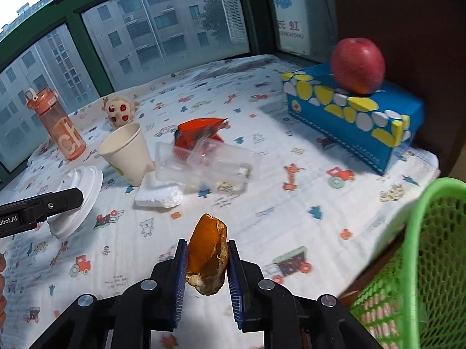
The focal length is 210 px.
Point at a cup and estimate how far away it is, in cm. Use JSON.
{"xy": [124, 149], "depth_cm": 27.1}
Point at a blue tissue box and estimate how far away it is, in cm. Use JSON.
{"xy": [376, 126], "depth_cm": 17.7}
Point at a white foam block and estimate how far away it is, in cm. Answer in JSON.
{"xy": [153, 193], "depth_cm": 27.0}
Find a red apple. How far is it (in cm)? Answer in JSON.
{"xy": [357, 62], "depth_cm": 16.7}
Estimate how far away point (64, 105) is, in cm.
58.7
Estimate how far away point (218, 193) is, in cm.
27.5
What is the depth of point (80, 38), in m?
0.44
